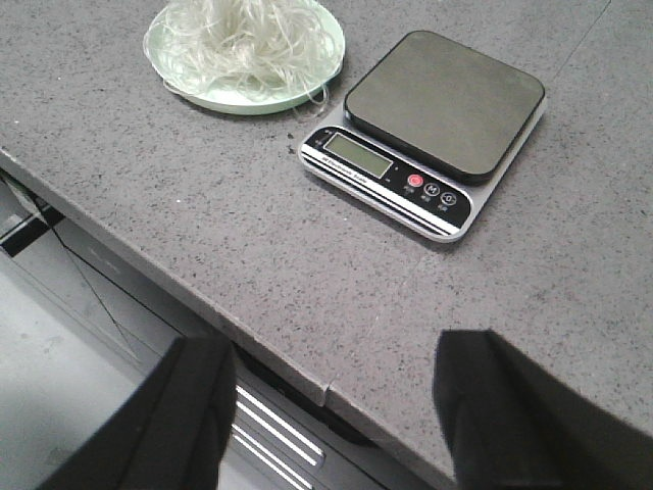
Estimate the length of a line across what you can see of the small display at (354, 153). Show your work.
Actual size ~ 5.3 cm
Edge pixels: (330, 140), (386, 170)
Size in pixels = sqrt((386 - 330)**2 + (170 - 140)**2) = 64 px
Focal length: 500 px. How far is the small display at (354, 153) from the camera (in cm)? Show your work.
Depth = focal length * actual size / size in pixels = 500 * 5.3 / 64 = 41.4 cm
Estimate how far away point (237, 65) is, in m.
0.439
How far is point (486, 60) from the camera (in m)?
0.455
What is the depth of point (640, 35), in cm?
56.6
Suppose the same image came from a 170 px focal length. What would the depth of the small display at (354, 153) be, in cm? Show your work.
Depth = focal length * actual size / size in pixels = 170 * 5.3 / 64 = 14.1 cm
